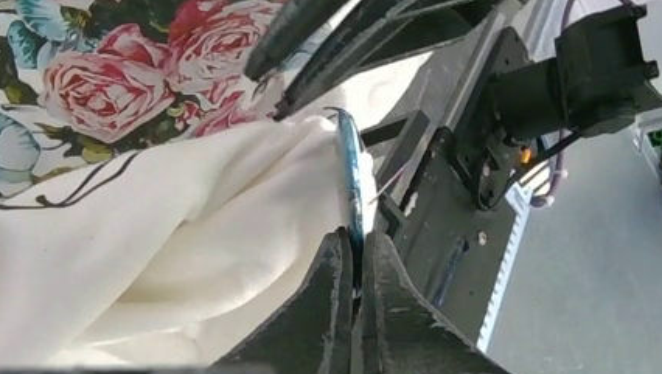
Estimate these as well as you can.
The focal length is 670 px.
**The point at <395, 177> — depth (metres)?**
0.469 m

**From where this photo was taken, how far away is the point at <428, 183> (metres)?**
0.494 m

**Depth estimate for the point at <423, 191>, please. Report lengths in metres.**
0.487 m

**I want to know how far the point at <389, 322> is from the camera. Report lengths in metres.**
0.093 m

